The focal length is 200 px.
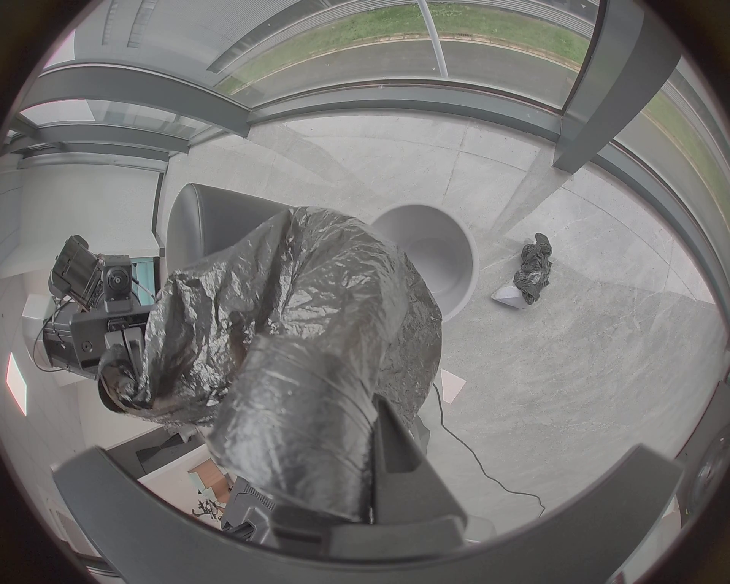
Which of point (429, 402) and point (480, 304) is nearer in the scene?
point (480, 304)

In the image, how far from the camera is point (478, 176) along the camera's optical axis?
44.6cm

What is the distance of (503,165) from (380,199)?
1.237 feet

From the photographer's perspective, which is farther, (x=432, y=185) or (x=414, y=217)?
(x=432, y=185)

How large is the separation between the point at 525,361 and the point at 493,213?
424mm

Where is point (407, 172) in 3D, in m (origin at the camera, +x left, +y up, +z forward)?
(-0.128, 0.361, 0.533)

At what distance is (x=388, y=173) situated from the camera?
56.0cm

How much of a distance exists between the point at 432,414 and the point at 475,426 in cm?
15.4

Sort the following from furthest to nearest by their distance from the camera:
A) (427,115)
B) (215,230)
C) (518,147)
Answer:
(427,115)
(518,147)
(215,230)

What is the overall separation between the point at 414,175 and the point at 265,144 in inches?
32.37

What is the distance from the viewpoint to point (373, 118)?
0.545 m

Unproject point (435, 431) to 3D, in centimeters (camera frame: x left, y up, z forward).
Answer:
(-25.6, -50.5, 60.2)

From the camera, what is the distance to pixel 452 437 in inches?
22.71

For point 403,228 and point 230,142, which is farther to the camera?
point 230,142

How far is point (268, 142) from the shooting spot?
0.785m

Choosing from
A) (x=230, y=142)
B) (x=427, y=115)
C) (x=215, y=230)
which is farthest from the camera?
(x=230, y=142)

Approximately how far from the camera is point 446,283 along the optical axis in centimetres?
51.9

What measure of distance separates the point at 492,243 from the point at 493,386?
421mm

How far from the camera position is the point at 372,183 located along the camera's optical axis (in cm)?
58.8

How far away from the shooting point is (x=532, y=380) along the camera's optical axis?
17.46 inches

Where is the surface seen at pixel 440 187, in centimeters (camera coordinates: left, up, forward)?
(-21.3, 29.7, 49.9)

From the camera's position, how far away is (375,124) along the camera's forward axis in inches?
21.56

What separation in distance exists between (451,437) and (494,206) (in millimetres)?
768
